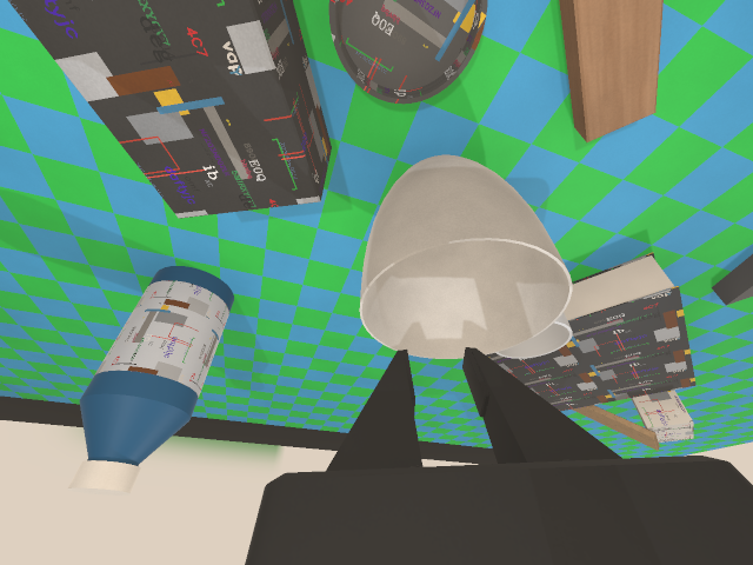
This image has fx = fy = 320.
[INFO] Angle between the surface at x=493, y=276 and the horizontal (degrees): 80°
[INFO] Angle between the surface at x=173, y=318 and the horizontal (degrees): 90°
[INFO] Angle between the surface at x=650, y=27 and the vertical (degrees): 90°
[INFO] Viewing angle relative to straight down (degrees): 50°
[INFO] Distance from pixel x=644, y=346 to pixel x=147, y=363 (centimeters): 38 centimetres
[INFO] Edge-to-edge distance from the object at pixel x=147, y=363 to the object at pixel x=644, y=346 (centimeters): 22 centimetres
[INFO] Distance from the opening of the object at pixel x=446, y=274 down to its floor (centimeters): 8 centimetres
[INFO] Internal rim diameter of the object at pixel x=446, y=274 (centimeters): 9 centimetres
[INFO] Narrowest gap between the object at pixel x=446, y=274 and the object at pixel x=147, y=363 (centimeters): 14 centimetres
